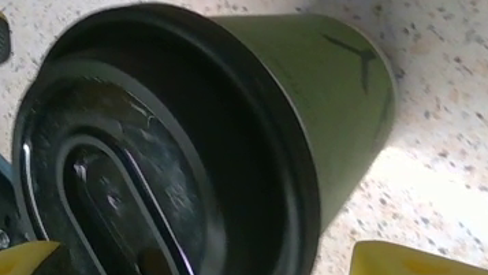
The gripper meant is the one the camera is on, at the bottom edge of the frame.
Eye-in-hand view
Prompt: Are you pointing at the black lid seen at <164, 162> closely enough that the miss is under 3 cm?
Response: Yes

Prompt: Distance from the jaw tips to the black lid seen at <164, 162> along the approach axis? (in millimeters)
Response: Approximately 21 mm.

